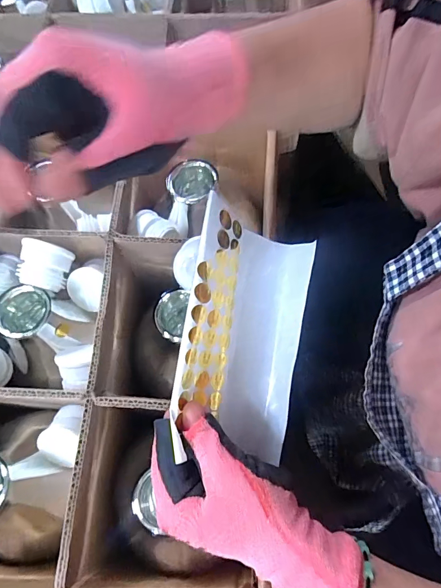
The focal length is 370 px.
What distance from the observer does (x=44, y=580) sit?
261 mm

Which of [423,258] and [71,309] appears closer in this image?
[423,258]

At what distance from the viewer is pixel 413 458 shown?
0.894 ft

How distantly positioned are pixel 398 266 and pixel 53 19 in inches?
19.80

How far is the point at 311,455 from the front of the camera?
1.765 ft

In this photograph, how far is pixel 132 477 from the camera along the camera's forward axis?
1.091 feet

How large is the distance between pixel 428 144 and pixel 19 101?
236mm

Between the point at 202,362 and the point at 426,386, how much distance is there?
0.168m

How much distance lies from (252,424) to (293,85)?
0.818 feet

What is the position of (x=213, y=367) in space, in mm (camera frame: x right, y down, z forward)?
(-4, 51, 233)

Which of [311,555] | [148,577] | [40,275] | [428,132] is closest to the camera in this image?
[311,555]

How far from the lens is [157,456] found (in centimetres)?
19.9

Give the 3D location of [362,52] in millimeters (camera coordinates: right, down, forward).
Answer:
(109, -178, 305)

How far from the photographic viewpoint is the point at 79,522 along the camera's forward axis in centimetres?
26.6

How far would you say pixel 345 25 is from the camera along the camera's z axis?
29.3cm

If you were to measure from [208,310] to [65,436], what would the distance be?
17.2cm

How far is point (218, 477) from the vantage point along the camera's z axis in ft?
0.623

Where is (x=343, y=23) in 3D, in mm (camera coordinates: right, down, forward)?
(89, -190, 293)

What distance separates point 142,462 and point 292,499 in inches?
7.52

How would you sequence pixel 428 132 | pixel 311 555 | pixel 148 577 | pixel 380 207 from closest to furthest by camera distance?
pixel 311 555, pixel 428 132, pixel 148 577, pixel 380 207

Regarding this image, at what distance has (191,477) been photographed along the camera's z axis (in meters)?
0.195

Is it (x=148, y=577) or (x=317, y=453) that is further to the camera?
(x=317, y=453)

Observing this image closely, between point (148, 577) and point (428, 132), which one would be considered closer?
point (428, 132)
